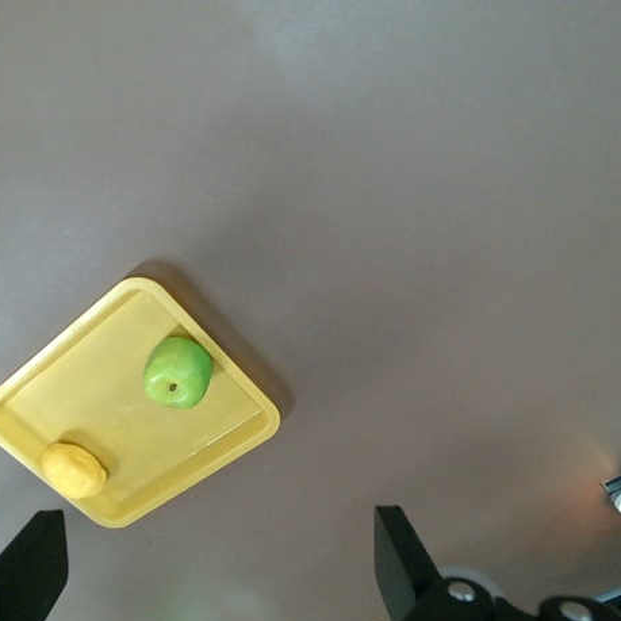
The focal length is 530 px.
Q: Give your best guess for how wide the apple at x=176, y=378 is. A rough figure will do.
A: 0.07 meters.
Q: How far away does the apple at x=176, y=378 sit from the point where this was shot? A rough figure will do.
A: 0.58 meters.
